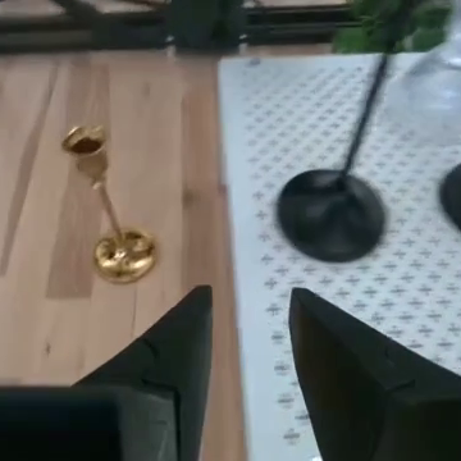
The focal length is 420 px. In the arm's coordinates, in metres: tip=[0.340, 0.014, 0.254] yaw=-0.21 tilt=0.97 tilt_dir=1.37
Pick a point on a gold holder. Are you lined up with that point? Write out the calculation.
Gold holder: at (126, 249)
Spot straight below the gripper: (228, 452)
Error right in the image ≈ -0.103 m
Error up in the image ≈ 0.184 m
Image right, in the arm's axes = (cos(yaw), sin(yaw)) = (cos(-0.21), sin(-0.21)) = (0.978, -0.208)
Image up, in the arm's axes = (-sin(yaw), cos(yaw)) = (0.208, 0.978)
Move = error right * image right + error up * image up = -0.103 * (0.978, -0.208) + 0.184 * (0.208, 0.978) = (-0.062, 0.201) m
New position = tip + move = (0.340, 0.014) + (-0.062, 0.201) = (0.278, 0.215) m
Distance to move = sqrt((-0.062)^2 + 0.201^2) = 0.210 m
Lined up (within 0.02 m)? 0.210 >= 0.02, so no
